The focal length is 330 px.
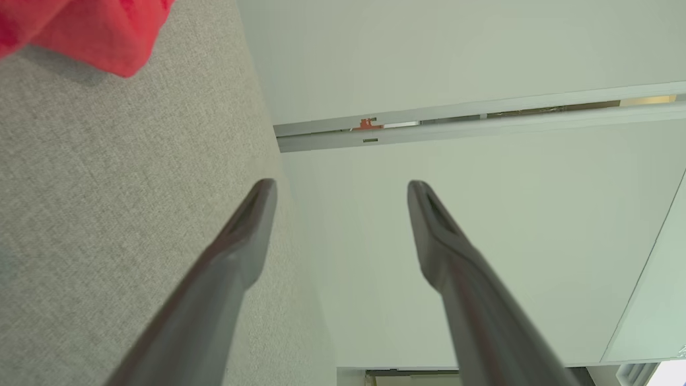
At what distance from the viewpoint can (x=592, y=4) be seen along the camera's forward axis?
0.568 meters

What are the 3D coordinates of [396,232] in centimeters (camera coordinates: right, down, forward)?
(14.5, 10.8, 89.8)

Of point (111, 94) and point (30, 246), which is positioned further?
point (111, 94)

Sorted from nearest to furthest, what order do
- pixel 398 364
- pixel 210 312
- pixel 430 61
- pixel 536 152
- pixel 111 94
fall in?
pixel 210 312 → pixel 111 94 → pixel 430 61 → pixel 536 152 → pixel 398 364

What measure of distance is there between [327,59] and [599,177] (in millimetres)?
683

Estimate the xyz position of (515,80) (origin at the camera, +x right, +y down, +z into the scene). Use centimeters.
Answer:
(35.4, -23.0, 65.6)

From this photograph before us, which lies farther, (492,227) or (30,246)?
(492,227)

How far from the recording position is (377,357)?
122.7 cm

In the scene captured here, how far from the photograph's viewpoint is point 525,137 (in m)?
0.720

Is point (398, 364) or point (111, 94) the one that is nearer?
point (111, 94)

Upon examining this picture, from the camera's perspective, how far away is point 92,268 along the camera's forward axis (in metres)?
0.152

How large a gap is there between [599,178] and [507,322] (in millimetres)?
898

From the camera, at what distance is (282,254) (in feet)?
1.328

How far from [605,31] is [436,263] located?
0.762 m

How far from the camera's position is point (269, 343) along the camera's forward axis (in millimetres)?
353

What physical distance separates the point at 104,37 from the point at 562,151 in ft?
2.780

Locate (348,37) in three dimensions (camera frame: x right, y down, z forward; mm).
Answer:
(10, -313, 631)

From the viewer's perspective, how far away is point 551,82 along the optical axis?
65.1 centimetres

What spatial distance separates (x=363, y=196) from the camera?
0.842 meters

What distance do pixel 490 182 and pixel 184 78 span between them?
74.0cm

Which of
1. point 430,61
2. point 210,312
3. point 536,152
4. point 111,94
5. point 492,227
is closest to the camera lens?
point 210,312

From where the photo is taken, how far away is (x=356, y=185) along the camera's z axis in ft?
2.707

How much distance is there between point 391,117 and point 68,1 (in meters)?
0.664
